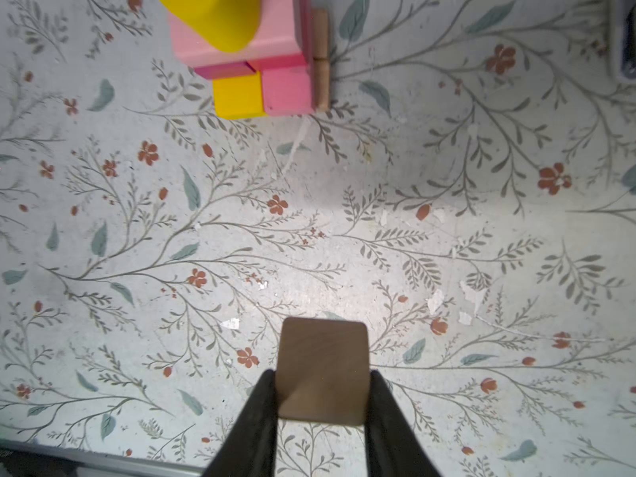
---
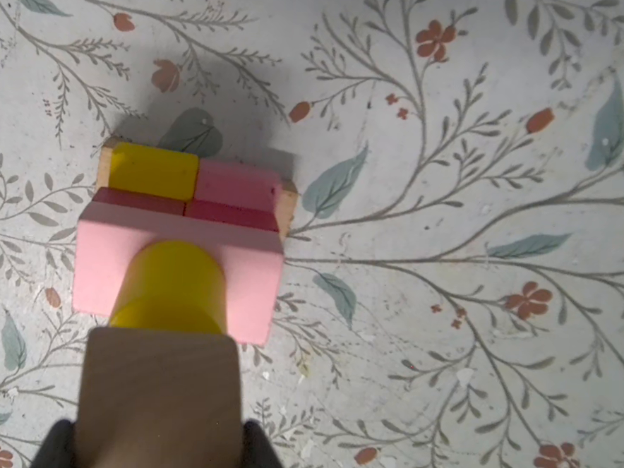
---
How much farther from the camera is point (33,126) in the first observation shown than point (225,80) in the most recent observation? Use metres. 0.038m
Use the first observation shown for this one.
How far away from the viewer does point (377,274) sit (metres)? 0.194m
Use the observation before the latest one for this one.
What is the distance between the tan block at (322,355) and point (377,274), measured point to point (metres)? 0.114m
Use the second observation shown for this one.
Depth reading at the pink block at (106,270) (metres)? 0.130m
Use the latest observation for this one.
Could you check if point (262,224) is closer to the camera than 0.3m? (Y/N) Y
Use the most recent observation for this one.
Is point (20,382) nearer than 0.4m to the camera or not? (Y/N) Y
